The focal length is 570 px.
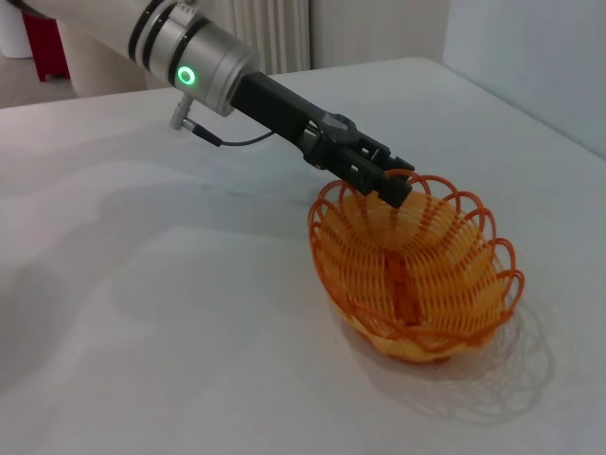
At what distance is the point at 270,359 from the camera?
0.34m

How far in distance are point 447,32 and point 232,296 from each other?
1.801 feet

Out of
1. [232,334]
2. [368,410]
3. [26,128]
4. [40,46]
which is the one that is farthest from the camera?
[40,46]

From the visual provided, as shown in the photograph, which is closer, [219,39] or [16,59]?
[219,39]

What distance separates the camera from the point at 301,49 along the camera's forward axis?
189.7cm

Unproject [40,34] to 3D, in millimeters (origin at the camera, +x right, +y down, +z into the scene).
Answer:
(-1068, -771, 2299)

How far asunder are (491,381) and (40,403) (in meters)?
0.25

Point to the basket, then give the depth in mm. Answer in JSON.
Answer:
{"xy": [417, 276], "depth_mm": 386}

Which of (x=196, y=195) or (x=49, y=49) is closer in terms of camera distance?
(x=196, y=195)

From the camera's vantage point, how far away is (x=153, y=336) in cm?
35.6

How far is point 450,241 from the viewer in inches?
15.56

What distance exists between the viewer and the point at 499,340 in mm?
345

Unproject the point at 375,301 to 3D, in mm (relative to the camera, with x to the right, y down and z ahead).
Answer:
(42, 46, 363)

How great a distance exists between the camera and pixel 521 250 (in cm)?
42.2

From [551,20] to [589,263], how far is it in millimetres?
298

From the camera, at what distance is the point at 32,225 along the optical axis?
0.47 m

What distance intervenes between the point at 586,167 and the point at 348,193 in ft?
0.80

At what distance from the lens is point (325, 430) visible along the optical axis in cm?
29.4
